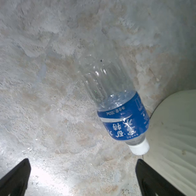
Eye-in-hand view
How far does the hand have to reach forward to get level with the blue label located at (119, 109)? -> 2.2 in.
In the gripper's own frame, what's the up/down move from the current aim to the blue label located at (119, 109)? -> 0.7 in up.
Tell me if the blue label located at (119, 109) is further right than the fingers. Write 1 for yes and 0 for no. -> 1
